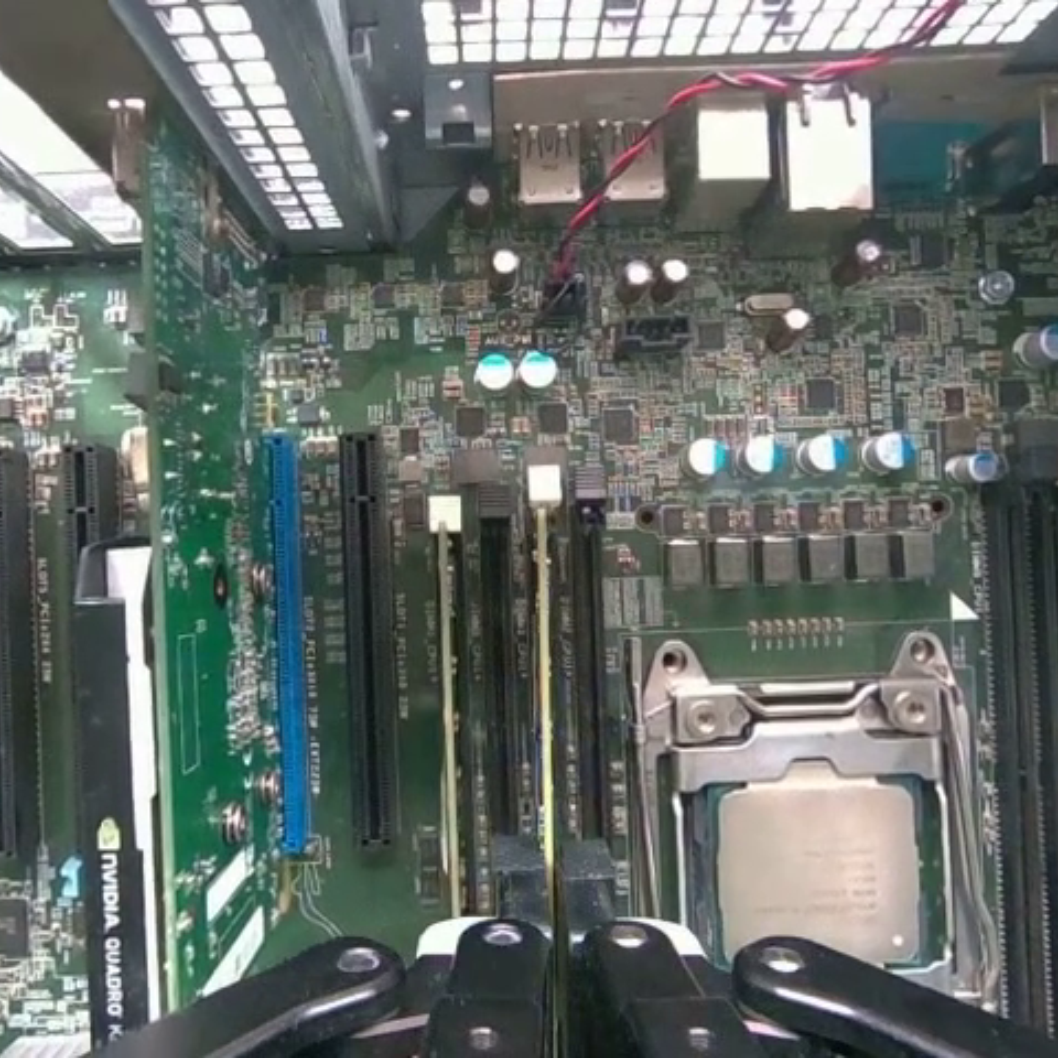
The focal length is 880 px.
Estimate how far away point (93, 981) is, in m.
0.127
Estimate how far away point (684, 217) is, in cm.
18.9
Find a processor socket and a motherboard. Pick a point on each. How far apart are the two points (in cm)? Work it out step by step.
Processor socket: pixel (814, 849), depth: about 18.9 cm
Motherboard: pixel (783, 395), depth: about 19.8 cm
Gap in the image plane: about 10.0 cm
Depth gap = 19.8 - 18.9 = 0.9 cm
Straight-line distance = sqrt(gap in the image plane^2 + depth gap^2) = sqrt(10.0^2 + 0.9^2) = 10.0 cm
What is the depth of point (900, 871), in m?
0.190
